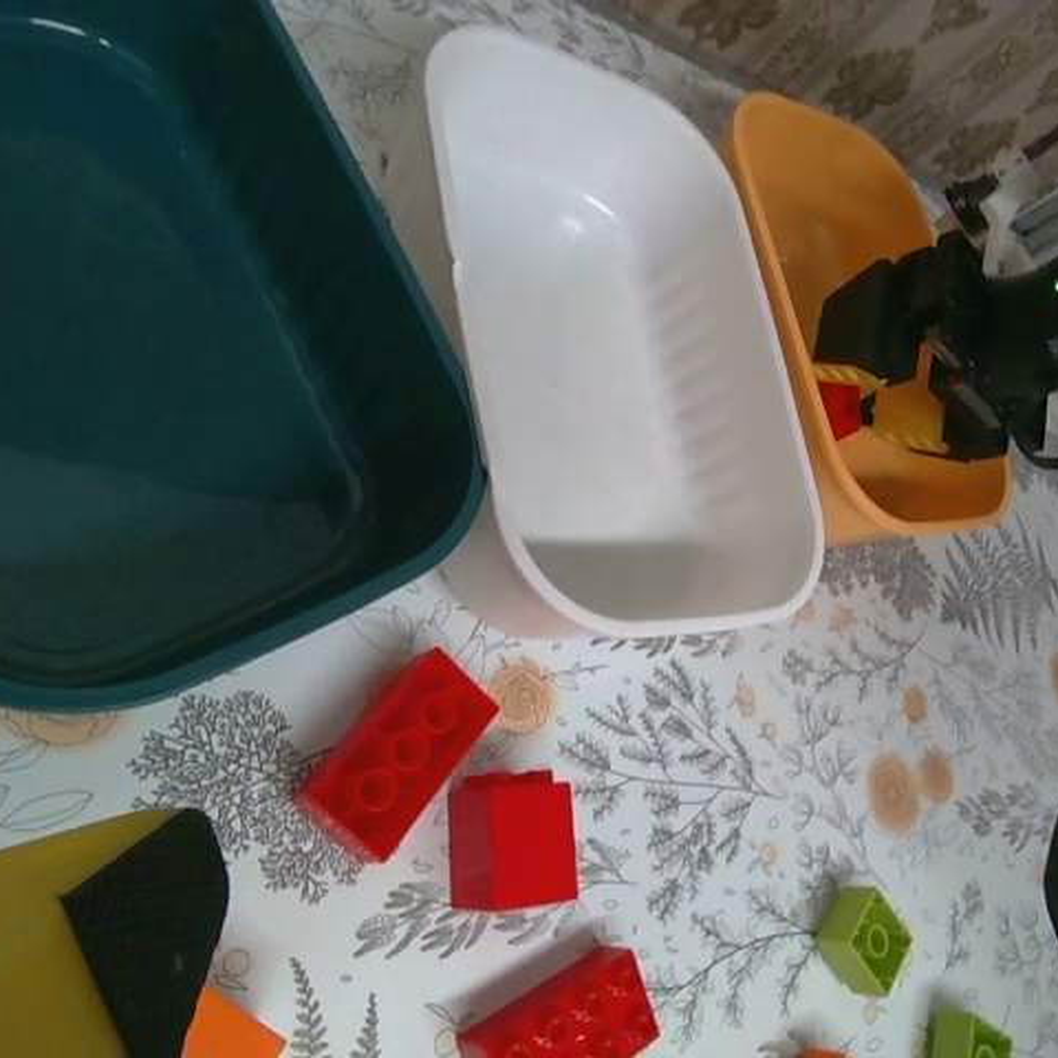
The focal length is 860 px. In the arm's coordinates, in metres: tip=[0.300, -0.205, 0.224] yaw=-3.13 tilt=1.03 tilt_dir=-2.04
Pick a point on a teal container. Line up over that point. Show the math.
Teal container: pixel (128, 397)
Spot straight below the gripper: (199, 887)
Gap right in the picture ≈ -0.047 m
Gap up in the picture ≈ 0.146 m
Picture right, in the arm's axes = (cos(yaw), sin(yaw)) = (cos(-3.13), sin(-3.13)) = (-1.000, -0.012)
Picture up, in the arm's axes = (-sin(yaw), cos(yaw)) = (0.012, -1.000)
Move = gap right × picture right + gap up × picture up = -0.047 × (-1.000, -0.012) + 0.146 × (0.012, -1.000) = (0.049, -0.145) m
Goal = tip + move = (0.300, -0.205) + (0.049, -0.145) = (0.349, -0.350) m
Distance to move = √(0.049² + (-0.145)²) = 0.153 m
Lined up to begin with (within 0.02 m)? 0.153 ≥ 0.02, so no
